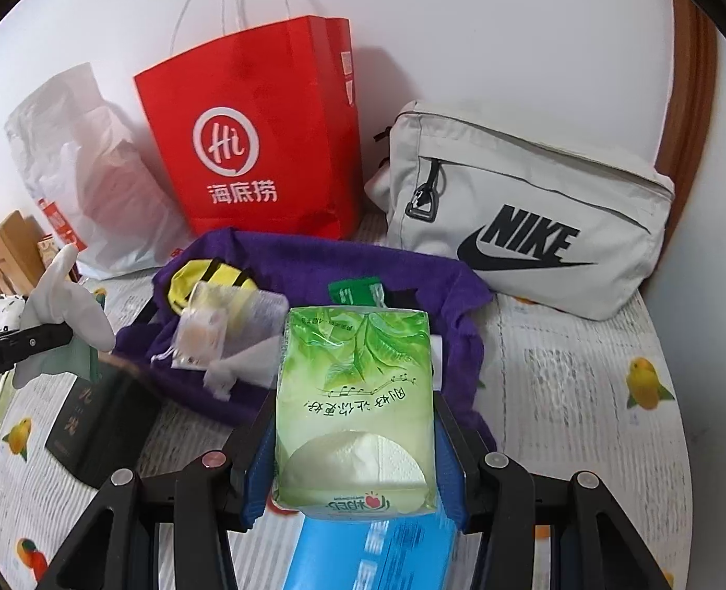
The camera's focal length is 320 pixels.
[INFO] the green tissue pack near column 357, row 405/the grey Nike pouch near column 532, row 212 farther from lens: grey Nike pouch
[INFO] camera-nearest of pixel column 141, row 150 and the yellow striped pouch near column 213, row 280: yellow striped pouch near column 213, row 280
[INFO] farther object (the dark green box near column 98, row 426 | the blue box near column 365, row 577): dark green box
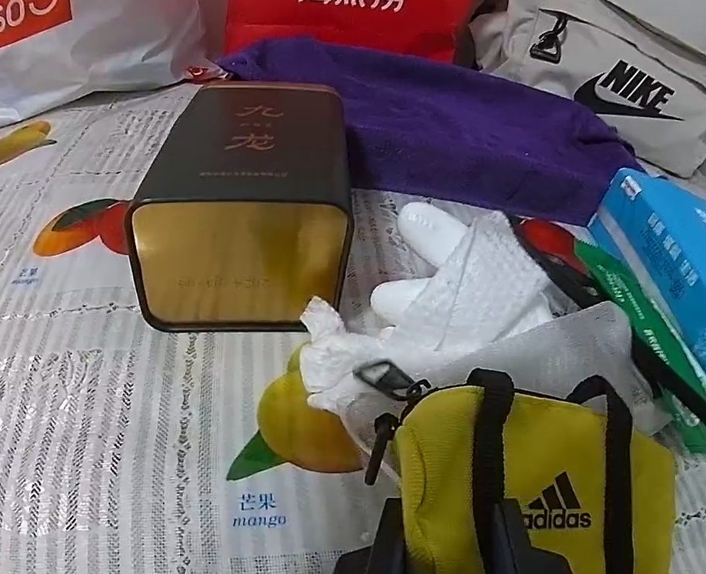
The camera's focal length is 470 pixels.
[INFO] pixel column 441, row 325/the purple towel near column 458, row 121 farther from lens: purple towel near column 458, row 121
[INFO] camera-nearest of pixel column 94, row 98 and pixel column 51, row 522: pixel column 51, row 522
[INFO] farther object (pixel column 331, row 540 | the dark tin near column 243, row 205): dark tin near column 243, row 205
